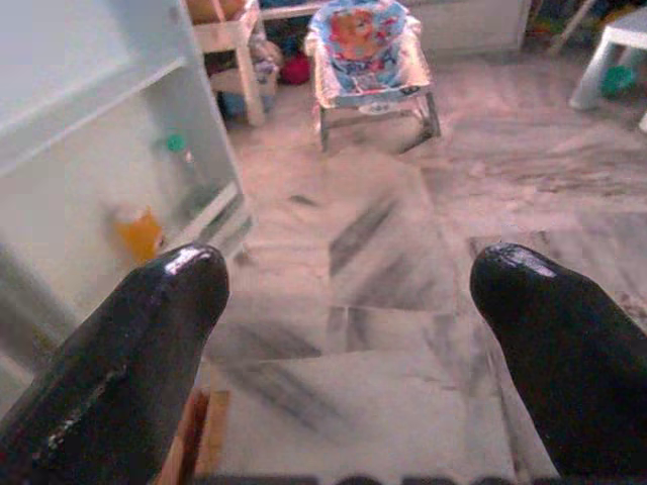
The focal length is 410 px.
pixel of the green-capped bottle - (180, 152)
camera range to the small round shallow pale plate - small round shallow pale plate not visible
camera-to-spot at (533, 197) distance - 1215 millimeters
